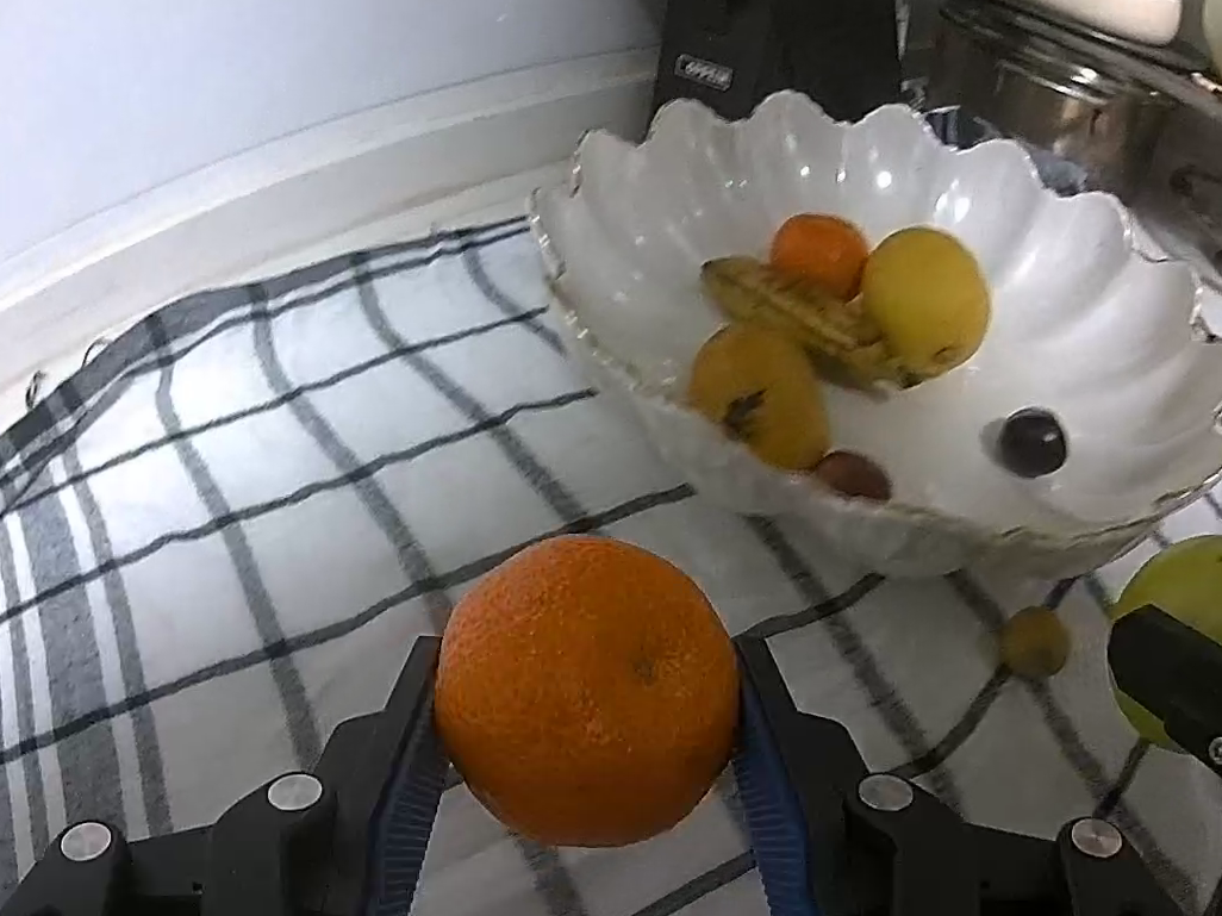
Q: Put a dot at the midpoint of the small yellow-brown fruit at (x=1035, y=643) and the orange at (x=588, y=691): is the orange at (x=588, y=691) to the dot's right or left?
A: Left
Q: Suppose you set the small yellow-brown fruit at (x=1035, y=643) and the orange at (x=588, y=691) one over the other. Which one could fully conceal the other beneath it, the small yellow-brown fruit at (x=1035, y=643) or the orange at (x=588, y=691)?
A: The orange
